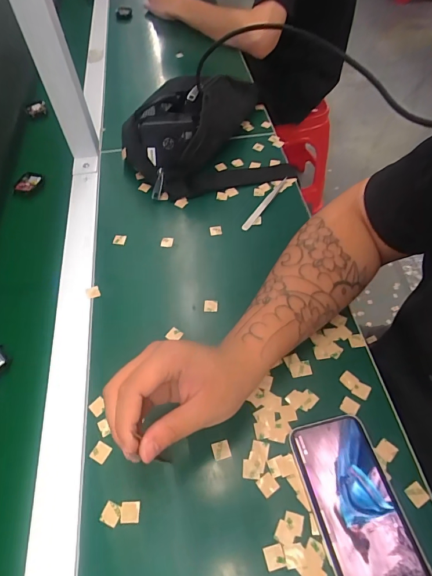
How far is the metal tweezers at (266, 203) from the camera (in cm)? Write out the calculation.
Edges: (286, 178), (243, 230)
Physical span across the view ≈ 9.8 cm
Span in the image = √((286 − 243)² + (230 − 178)²) = 67 px
Focal length ≈ 360 px
Distance from the camera = focal length × physical span / span in the image = 360 × 9.8 / 67 = 52.7 cm
